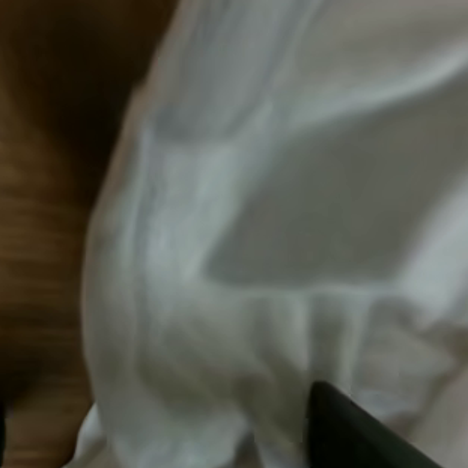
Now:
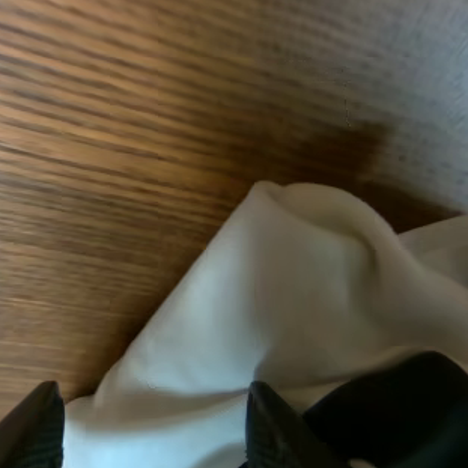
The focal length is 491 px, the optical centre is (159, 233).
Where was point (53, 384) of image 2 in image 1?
on the gripper
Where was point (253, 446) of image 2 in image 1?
on the gripper
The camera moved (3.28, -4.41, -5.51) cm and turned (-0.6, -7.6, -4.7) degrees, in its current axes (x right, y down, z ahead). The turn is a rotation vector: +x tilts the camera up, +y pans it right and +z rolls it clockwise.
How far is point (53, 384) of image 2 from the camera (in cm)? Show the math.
In image 1: it moves with the camera, so can't triangulate
Estimated depth ≈ 9.0 cm
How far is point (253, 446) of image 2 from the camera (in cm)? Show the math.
In image 1: it moves with the camera, so can't triangulate
Estimated depth ≈ 8.6 cm
